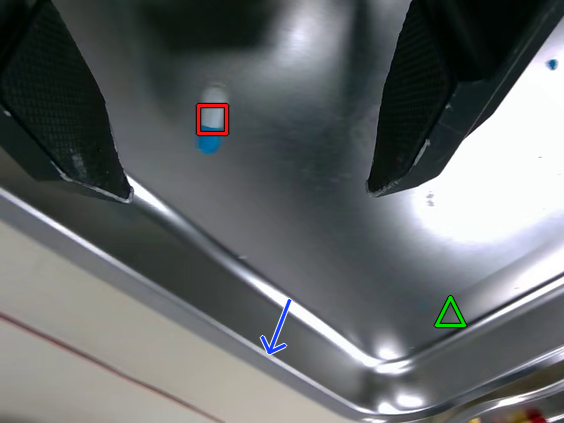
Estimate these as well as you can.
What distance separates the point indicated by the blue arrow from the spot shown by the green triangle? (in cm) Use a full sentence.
From the point indicated by the blue arrow to the spot shown by the green triangle it is 9.8 cm.
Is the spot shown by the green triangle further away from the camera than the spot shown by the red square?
Yes
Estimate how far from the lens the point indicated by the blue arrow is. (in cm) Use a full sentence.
The point indicated by the blue arrow appears at a camera distance of 16.2 cm.
